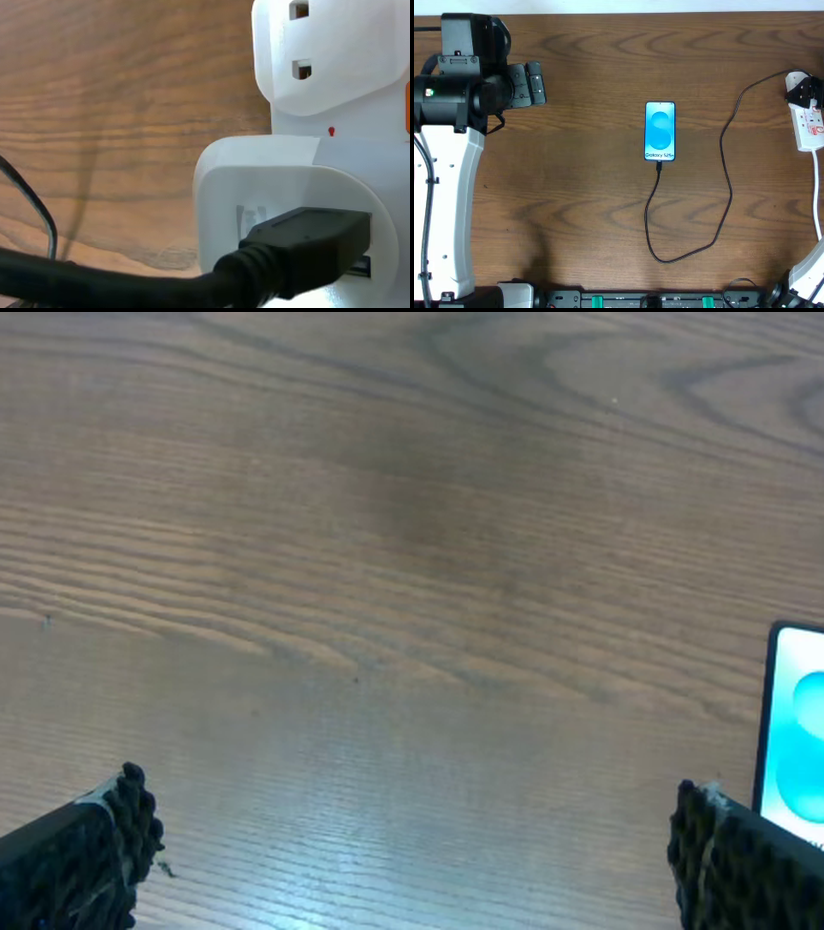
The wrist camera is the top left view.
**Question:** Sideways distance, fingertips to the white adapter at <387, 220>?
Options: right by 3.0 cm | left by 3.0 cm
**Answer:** right by 3.0 cm

